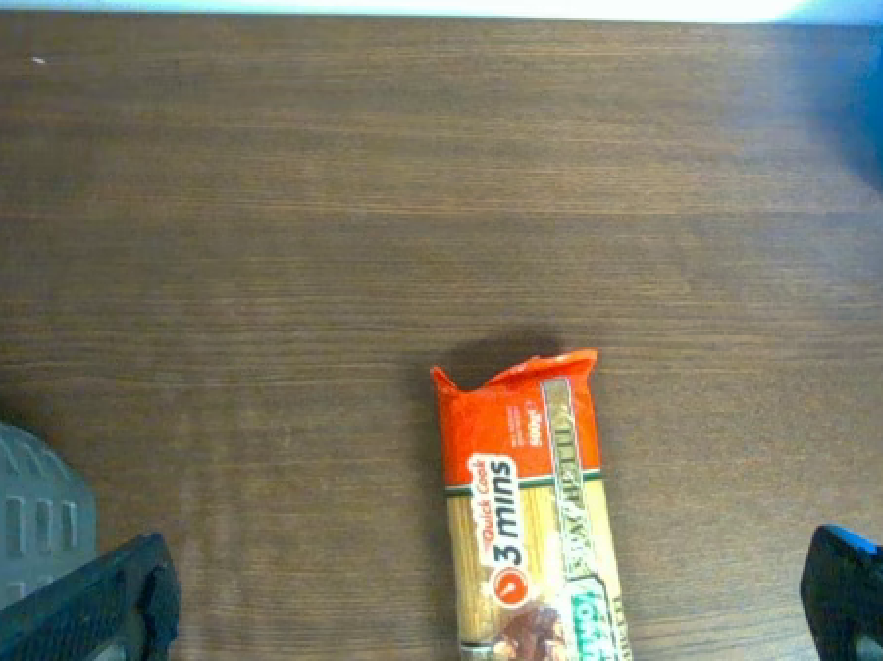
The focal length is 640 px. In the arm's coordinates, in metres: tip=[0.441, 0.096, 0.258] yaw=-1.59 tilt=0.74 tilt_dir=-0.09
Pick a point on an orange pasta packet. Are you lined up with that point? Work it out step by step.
Orange pasta packet: at (542, 624)
Spot straight below the gripper: (464, 535)
Gap right in the image ≈ 0.039 m
Gap up in the image ≈ -0.041 m
Image right, in the arm's axes = (cos(yaw), sin(yaw)) = (cos(-1.59), sin(-1.59)) = (-0.019, -1.000)
Image up, in the arm's axes = (-sin(yaw), cos(yaw)) = (1.000, -0.019)
Move = gap right × image right + gap up × image up = 0.039 × (-0.019, -1.000) + (-0.041) × (1.000, -0.019) = (-0.042, -0.038) m
Goal = tip + move = (0.441, 0.096) + (-0.042, -0.038) = (0.399, 0.058) m
Length of the move = √((-0.042)² + (-0.038)²) = 0.057 m
Lined up (within 0.02 m)? 0.057 ≥ 0.02, so no
